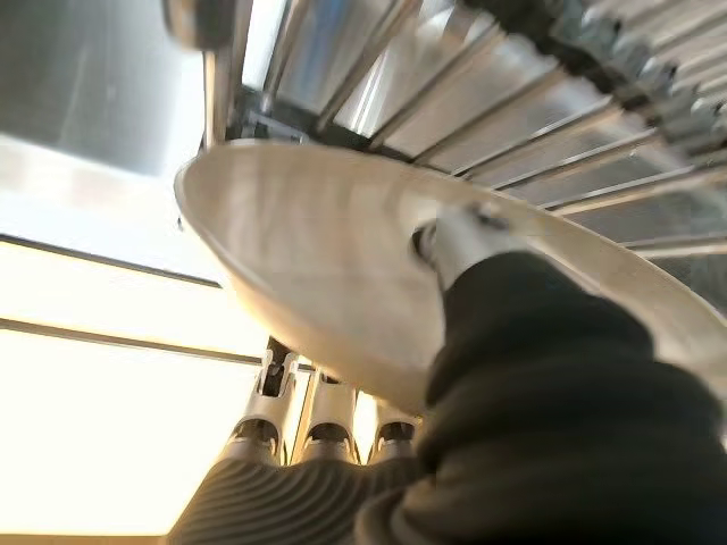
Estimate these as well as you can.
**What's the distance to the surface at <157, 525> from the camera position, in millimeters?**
273 mm

